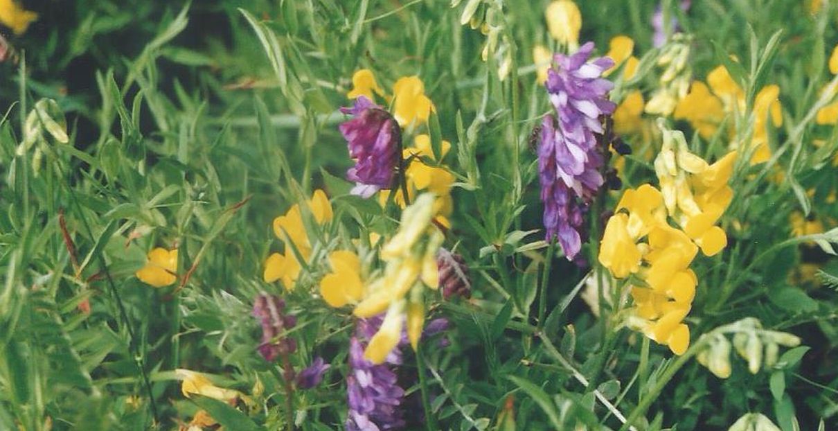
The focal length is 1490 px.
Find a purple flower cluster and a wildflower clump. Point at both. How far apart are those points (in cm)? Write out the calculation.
Purple flower cluster: at (573, 144), depth ~ 36.5 cm
Wildflower clump: at (667, 238), depth ~ 36.6 cm
Gap across the image ~ 3.3 cm
Depth gap = 36.6 - 36.5 = 0.1 cm
Straight-line distance = sqrt(gap across the image**2 + depth gap**2) = sqrt(3.3**2 + 0.1**2) = 3.3 cm
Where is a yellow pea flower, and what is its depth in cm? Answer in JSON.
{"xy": [619, 248], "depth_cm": 35.5}
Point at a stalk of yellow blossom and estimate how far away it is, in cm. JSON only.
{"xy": [404, 278], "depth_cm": 31.5}
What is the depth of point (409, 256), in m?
0.315
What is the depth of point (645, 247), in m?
0.363
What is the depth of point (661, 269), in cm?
35.6
